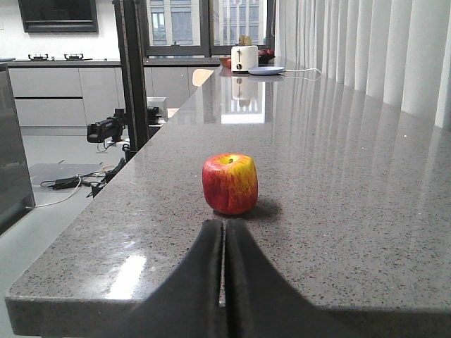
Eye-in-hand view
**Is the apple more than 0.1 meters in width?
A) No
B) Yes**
A) No

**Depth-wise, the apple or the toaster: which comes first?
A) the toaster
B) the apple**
B) the apple

